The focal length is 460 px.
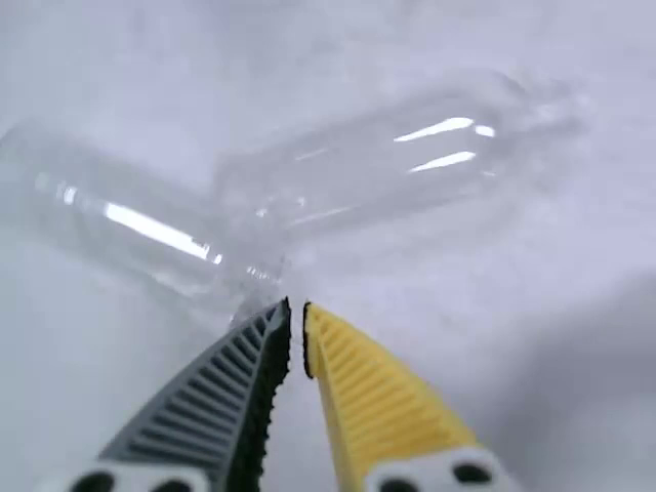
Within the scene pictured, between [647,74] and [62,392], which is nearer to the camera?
[647,74]

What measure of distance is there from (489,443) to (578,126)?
0.140 m

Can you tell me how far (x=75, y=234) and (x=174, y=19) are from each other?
0.112m

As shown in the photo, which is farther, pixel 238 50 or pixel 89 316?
pixel 89 316

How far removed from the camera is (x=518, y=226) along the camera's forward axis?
0.576 feet

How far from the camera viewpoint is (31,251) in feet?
0.761

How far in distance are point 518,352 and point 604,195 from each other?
70mm

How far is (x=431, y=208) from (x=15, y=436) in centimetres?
28.6

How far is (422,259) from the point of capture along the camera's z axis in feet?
0.620

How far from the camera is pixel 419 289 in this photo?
0.635ft

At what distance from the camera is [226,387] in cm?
9.6

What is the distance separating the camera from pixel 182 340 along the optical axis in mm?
231

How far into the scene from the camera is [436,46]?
162 mm

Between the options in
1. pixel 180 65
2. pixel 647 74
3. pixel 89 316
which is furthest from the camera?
pixel 89 316

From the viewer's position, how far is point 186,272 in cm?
21.7

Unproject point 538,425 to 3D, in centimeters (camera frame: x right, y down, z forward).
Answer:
(9.1, 7.7, 20.1)

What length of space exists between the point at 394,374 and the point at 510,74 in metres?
0.115

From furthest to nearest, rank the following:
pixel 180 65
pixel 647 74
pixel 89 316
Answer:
pixel 89 316, pixel 180 65, pixel 647 74

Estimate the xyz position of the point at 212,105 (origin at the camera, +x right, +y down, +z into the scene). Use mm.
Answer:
(-47, -58, 188)

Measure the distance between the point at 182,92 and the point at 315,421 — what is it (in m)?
0.164

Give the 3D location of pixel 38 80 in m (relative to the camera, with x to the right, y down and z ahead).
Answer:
(-0.127, -0.072, 0.201)

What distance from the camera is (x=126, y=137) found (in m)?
0.201

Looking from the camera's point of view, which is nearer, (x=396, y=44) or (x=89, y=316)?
(x=396, y=44)
